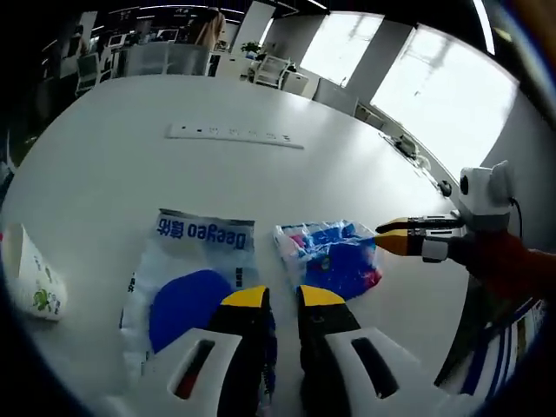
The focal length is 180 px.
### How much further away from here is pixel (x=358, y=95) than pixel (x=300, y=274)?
Depth difference is 2.172 metres.

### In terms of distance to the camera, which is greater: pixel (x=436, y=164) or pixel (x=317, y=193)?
Probably pixel (x=436, y=164).

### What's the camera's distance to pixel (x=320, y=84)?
Pixel (x=320, y=84) sits about 1.139 metres away.

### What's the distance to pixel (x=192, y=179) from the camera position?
Somewhere near 0.219 metres.

